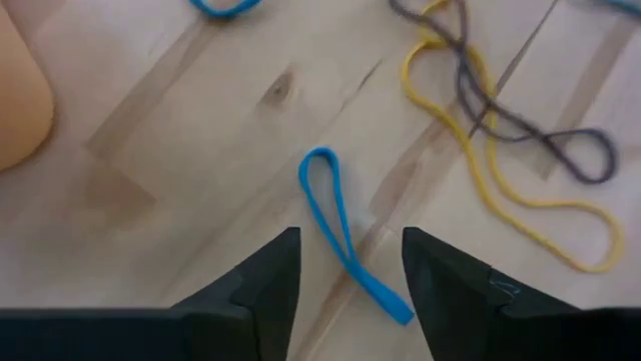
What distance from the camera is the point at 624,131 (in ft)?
0.540

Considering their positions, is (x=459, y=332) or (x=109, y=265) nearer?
(x=459, y=332)

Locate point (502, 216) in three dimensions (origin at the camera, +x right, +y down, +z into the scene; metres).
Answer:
(0.084, 0.015, 0.151)

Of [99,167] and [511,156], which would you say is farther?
[511,156]

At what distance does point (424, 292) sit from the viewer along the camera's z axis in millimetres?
88

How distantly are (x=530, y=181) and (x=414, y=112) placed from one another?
0.215ft

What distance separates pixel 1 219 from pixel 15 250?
0.043 feet

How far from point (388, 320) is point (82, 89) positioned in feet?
0.522

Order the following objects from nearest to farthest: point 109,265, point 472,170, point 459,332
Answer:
1. point 459,332
2. point 109,265
3. point 472,170

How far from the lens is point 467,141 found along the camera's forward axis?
0.152 metres

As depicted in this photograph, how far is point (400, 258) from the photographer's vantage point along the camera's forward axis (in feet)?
0.467

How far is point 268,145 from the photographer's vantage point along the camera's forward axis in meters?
0.139

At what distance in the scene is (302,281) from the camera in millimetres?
136

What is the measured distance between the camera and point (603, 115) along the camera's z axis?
0.537 ft

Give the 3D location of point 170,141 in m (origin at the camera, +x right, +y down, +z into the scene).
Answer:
(-0.063, -0.017, 0.134)

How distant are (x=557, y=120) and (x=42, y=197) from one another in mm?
231

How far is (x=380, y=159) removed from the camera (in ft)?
0.476
